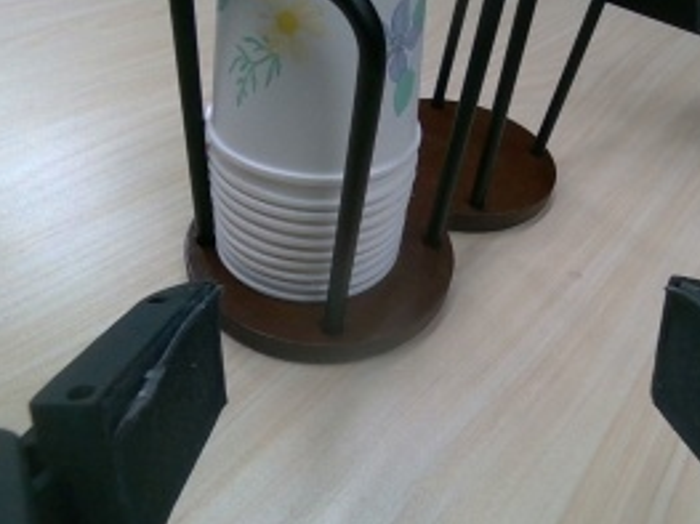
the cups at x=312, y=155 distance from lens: 169 mm
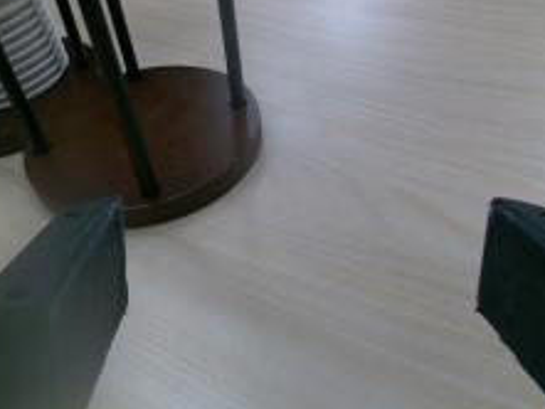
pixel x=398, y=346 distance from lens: 165 mm
